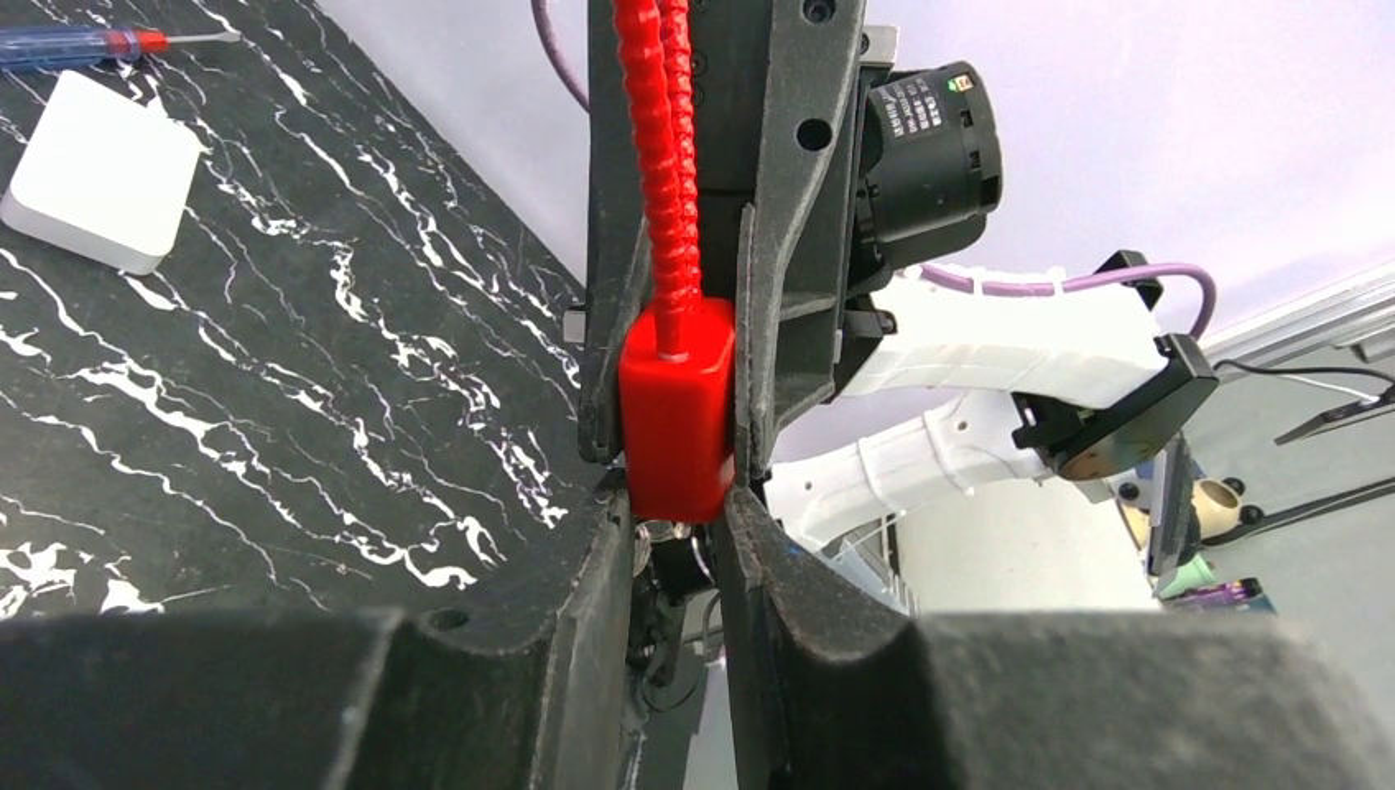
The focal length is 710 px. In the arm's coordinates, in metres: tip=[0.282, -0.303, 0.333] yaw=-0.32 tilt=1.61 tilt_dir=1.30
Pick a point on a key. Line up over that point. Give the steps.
Key: at (676, 420)
Going straight down, the gripper lands at: (104, 771)
Offset right in the image ≈ -0.025 m, ignoring height (the point only appears right of the landing spot because of the viewpoint)
Offset up in the image ≈ -0.011 m, ignoring height (the point only appears above the landing spot because of the viewpoint)
Image right, in the arm's axes = (cos(yaw), sin(yaw)) = (cos(-0.32), sin(-0.32)) = (0.949, -0.315)
Image up, in the arm's axes = (-sin(yaw), cos(yaw)) = (0.315, 0.949)
Move = offset right × image right + offset up × image up = -0.025 × (0.949, -0.315) + (-0.011) × (0.315, 0.949) = (-0.027, -0.003) m
Target = tip + move = (0.282, -0.303) + (-0.027, -0.003) = (0.255, -0.306) m
Length of the move = √((-0.027)² + (-0.003)²) = 0.027 m
Already lined up (within 0.02 m)? 0.027 ≥ 0.02, so no
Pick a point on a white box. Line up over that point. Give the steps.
White box: at (99, 165)
Going straight down, the gripper lands at: (104, 771)
Offset right in the image ≈ -0.149 m
Offset up in the image ≈ 0.267 m
Image right, in the arm's axes = (cos(yaw), sin(yaw)) = (cos(-0.32), sin(-0.32)) = (0.949, -0.315)
Image up, in the arm's axes = (-sin(yaw), cos(yaw)) = (0.315, 0.949)
Move = offset right × image right + offset up × image up = -0.149 × (0.949, -0.315) + 0.267 × (0.315, 0.949) = (-0.057, 0.300) m
Target = tip + move = (0.282, -0.303) + (-0.057, 0.300) = (0.225, -0.003) m
Length of the move = √((-0.057)² + 0.300²) = 0.305 m
Already lined up (within 0.02 m)? 0.305 ≥ 0.02, so no
